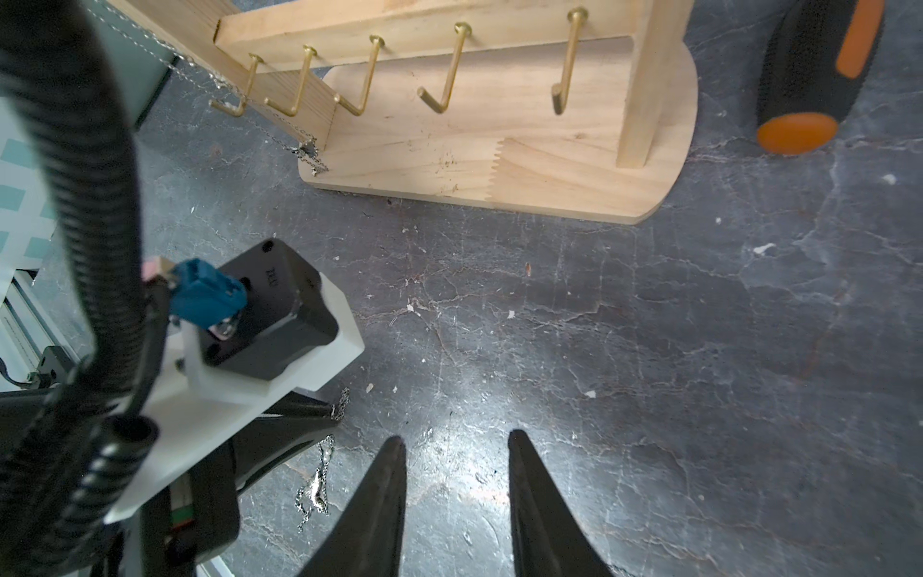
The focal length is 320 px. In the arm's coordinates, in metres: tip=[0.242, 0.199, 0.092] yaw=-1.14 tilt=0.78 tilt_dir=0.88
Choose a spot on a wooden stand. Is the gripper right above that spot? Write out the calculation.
Wooden stand: pixel (591, 163)
Spot straight below the gripper: (516, 418)
Error right in the image: about 0.046 m
Error up in the image: about 0.120 m
Image right, in the arm's axes = (cos(yaw), sin(yaw)) = (cos(-1.14), sin(-1.14)) = (0.418, -0.909)
Image up, in the arm's axes = (-sin(yaw), cos(yaw)) = (0.909, 0.418)
Move = error right * image right + error up * image up = 0.046 * (0.418, -0.909) + 0.120 * (0.909, 0.418) = (0.128, 0.008) m
Target = tip + move = (0.242, 0.199) + (0.128, 0.008) = (0.370, 0.207) m
Length of the move = sqrt(0.128^2 + 0.008^2) = 0.128 m
Lined up (within 0.02 m)? 0.128 >= 0.02, so no
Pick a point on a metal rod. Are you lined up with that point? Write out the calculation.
Metal rod: pixel (463, 31)
Spot straight below the gripper: (516, 418)
Error right in the image: about 0.005 m (measured in the arm's xy plane; from this camera angle, the point appears left of the landing spot)
Error up in the image: about 0.138 m
Image right, in the arm's axes = (cos(yaw), sin(yaw)) = (cos(-1.14), sin(-1.14)) = (0.418, -0.909)
Image up, in the arm's axes = (-sin(yaw), cos(yaw)) = (0.909, 0.418)
Move = error right * image right + error up * image up = 0.005 * (0.418, -0.909) + 0.138 * (0.909, 0.418) = (0.128, 0.053) m
Target = tip + move = (0.242, 0.199) + (0.128, 0.053) = (0.370, 0.252) m
Length of the move = sqrt(0.128^2 + 0.053^2) = 0.139 m
Lined up (within 0.02 m)? 0.139 >= 0.02, so no
